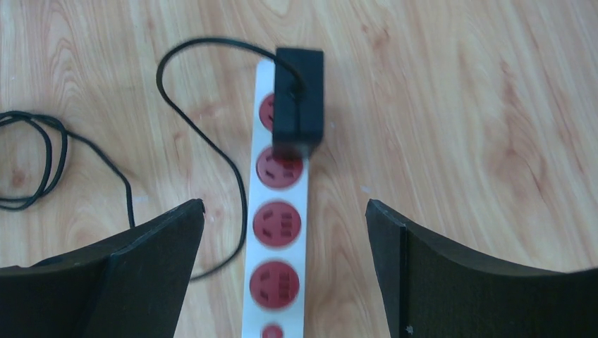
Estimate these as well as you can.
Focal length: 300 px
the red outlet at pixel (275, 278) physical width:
4 cm
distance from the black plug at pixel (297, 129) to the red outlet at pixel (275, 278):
12 cm
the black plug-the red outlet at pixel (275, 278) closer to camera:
The black plug
